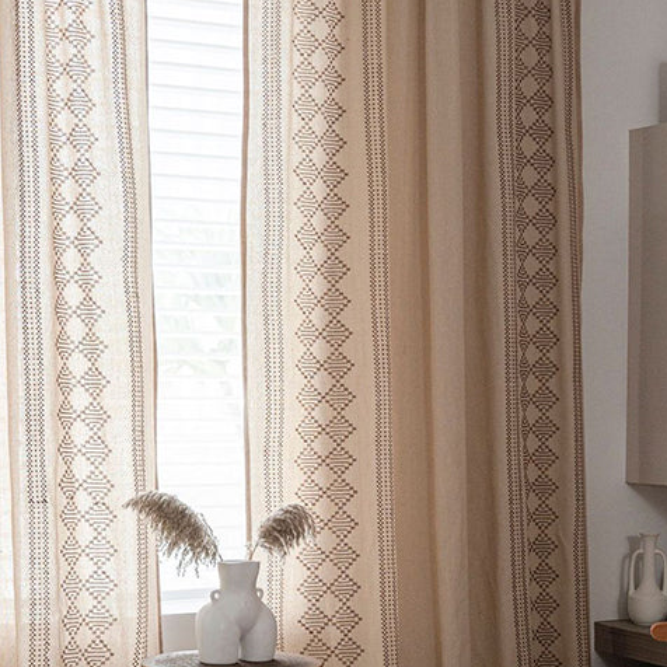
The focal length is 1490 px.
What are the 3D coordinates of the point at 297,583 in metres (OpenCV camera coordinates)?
(-0.09, 0.62, 3.72)

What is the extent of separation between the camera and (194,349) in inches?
150

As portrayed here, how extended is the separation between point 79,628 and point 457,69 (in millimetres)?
1723

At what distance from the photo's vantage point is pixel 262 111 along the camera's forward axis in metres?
3.72

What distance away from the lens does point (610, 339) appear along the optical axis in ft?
14.3

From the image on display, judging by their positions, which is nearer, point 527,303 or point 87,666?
point 87,666

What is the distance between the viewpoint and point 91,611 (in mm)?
3454

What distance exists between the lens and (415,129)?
3915 mm

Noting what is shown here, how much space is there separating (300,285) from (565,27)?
1111 millimetres

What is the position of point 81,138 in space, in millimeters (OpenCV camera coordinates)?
(-588, -457, 3469)

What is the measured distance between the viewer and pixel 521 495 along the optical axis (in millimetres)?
4019

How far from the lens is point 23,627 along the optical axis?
11.1 feet

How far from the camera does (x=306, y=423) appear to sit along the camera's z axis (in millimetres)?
3742

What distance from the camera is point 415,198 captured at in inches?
154

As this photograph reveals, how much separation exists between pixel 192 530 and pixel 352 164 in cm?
107

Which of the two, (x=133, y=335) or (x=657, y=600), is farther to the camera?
(x=657, y=600)

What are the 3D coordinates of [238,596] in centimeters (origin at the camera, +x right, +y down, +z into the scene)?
(-21, 58, 331)

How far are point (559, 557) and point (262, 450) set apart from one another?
3.12 feet

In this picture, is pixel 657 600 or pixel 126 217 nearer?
pixel 126 217

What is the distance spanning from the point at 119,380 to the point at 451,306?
0.92 metres

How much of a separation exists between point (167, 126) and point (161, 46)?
0.20m
